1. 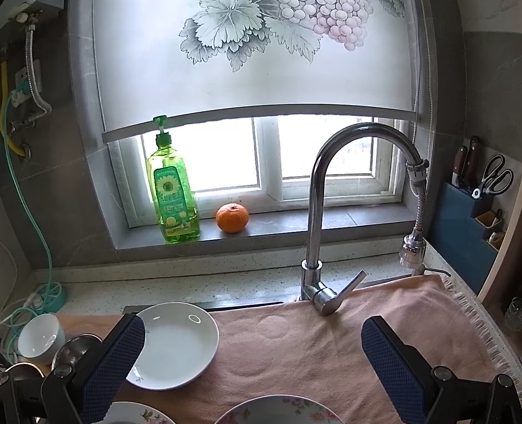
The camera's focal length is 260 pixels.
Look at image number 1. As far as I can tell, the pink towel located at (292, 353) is 34.9 cm from the camera.
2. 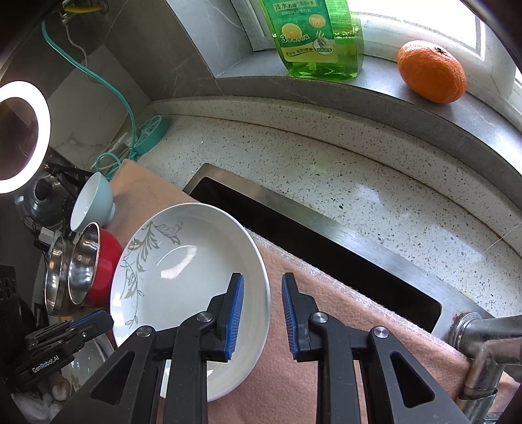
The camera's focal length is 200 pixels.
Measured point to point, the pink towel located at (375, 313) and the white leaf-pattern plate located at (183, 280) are 16.9 cm apart.
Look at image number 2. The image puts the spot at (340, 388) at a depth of 4.1 cm.
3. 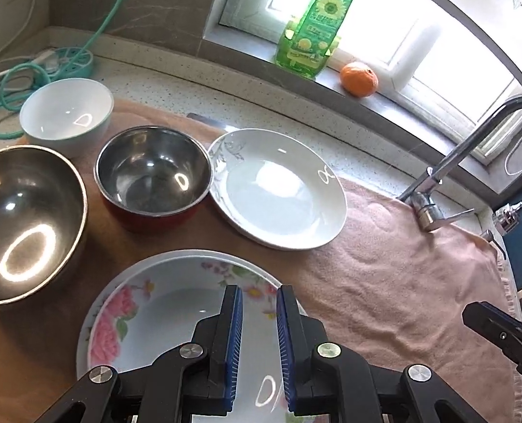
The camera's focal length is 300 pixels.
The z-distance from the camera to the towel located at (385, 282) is 34.5 cm.
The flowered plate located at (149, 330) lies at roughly 21.0 cm from the camera.
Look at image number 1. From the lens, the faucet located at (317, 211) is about 38.7 cm away.
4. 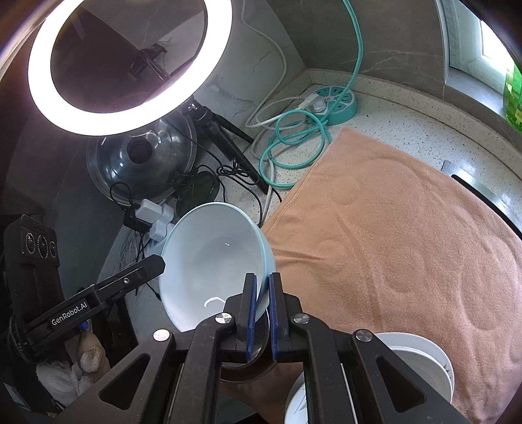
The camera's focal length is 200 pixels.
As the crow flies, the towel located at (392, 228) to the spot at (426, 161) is 15.9 cm.
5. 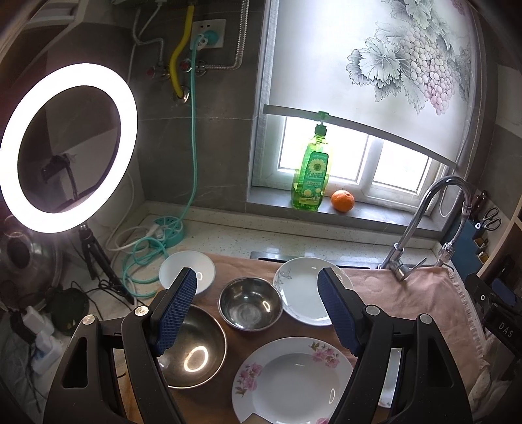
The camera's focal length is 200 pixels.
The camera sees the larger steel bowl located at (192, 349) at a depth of 25.7 cm.
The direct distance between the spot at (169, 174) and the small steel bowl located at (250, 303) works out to 43.7 cm.
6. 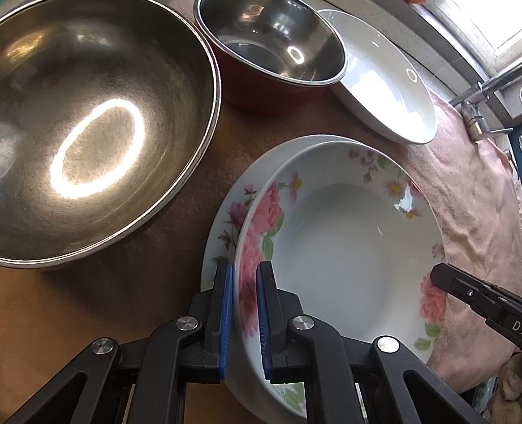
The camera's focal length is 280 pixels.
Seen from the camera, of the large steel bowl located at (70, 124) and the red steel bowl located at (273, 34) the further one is the red steel bowl.
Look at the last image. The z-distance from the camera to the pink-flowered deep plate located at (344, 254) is 18.3 cm.
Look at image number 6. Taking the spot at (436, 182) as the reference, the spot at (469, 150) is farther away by 8.1 cm.
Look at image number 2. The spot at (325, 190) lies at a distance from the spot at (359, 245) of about 7.2 cm.
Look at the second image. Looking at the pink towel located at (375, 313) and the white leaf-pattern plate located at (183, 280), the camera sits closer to the pink towel.
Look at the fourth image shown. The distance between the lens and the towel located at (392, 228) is 21.0 cm.
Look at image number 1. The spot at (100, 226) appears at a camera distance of 52.7 cm.
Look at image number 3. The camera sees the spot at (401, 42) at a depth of 51.6 cm.
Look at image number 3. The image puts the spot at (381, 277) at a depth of 34.8 cm.
